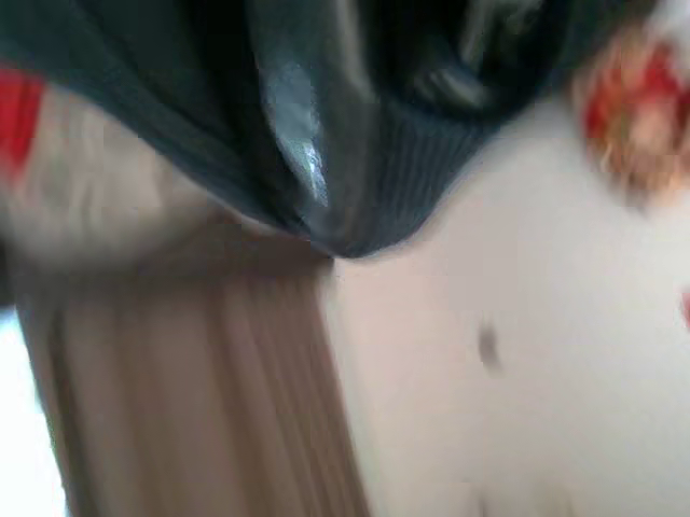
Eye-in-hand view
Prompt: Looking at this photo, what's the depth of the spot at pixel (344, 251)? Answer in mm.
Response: Close to 92mm.

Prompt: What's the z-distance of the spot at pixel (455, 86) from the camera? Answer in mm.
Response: It's roughly 71mm from the lens.

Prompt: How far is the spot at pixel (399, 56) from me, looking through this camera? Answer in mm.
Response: It's about 67mm away.

